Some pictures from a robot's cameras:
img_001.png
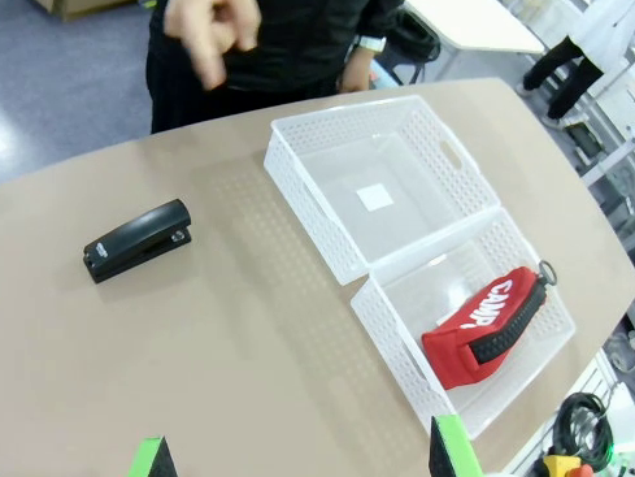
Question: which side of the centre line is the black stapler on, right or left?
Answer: Left

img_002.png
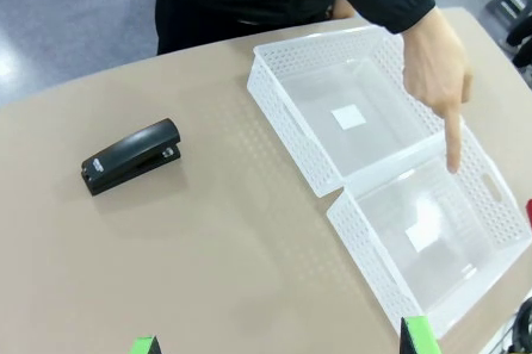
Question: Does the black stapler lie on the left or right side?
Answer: Left

